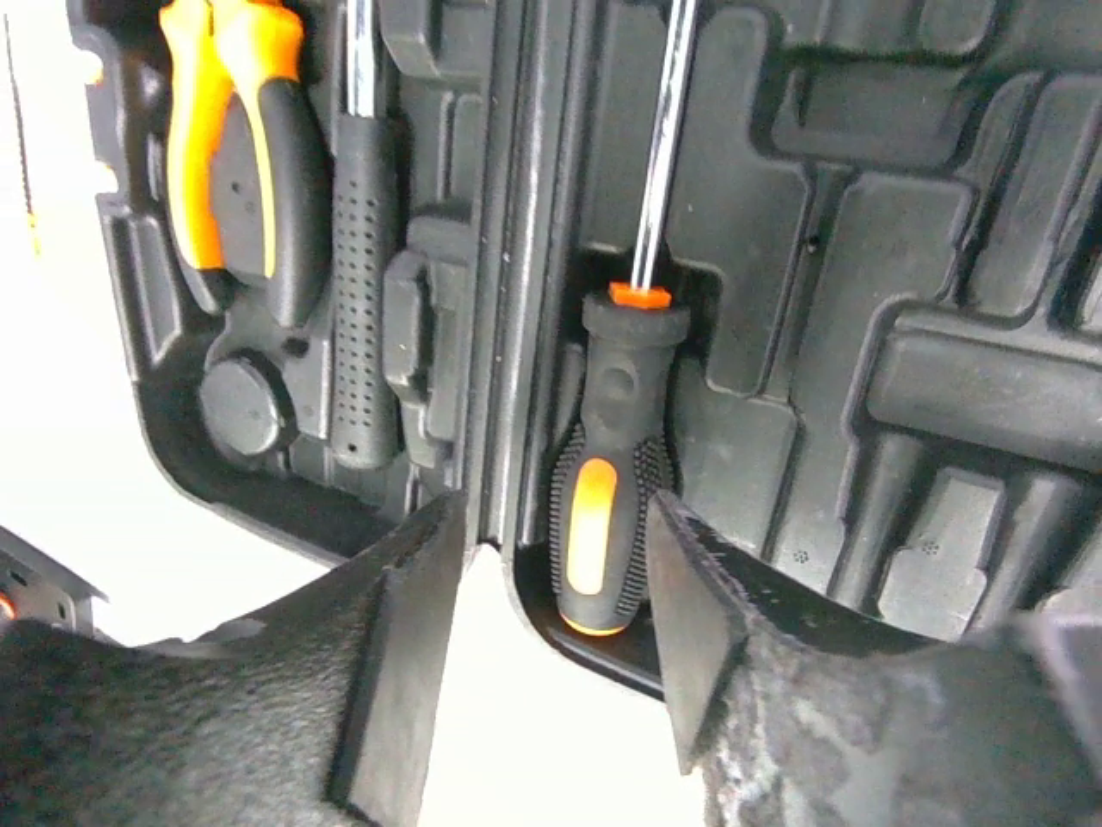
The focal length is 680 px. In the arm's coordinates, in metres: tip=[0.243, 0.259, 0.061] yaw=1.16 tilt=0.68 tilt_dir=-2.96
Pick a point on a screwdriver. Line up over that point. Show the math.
Screwdriver: at (613, 464)
Going straight down, the gripper lands at: (600, 462)
Offset right in the picture ≈ 0.003 m
Offset up in the picture ≈ 0.000 m
Picture right, in the arm's axes = (cos(yaw), sin(yaw)) = (cos(1.16), sin(1.16)) = (0.399, 0.917)
Picture up, in the arm's axes = (-sin(yaw), cos(yaw)) = (-0.917, 0.399)
Move = offset right · picture right + offset up · picture up = 0.003 · (0.399, 0.917) + 0.000 · (-0.917, 0.399) = (0.001, 0.003) m
New position = tip + move = (0.243, 0.259) + (0.001, 0.003) = (0.244, 0.262) m
Length of the move = √(0.001² + 0.003²) = 0.003 m
Lined up to begin with (within 0.02 m)? 0.003 < 0.02, so yes
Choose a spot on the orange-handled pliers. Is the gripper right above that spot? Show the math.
Orange-handled pliers: at (231, 47)
Going straight down, the gripper lands at: (600, 462)
Offset right in the picture ≈ -0.106 m
Offset up in the picture ≈ 0.105 m
Picture right, in the arm's axes = (cos(yaw), sin(yaw)) = (cos(1.16), sin(1.16)) = (0.399, 0.917)
Picture up, in the arm's axes = (-sin(yaw), cos(yaw)) = (-0.917, 0.399)
Move = offset right · picture right + offset up · picture up = -0.106 · (0.399, 0.917) + 0.105 · (-0.917, 0.399) = (-0.139, -0.055) m
New position = tip + move = (0.243, 0.259) + (-0.139, -0.055) = (0.104, 0.204) m
Length of the move = √((-0.139)² + (-0.055)²) = 0.149 m
Lined up (within 0.02 m)? 0.149 ≥ 0.02, so no
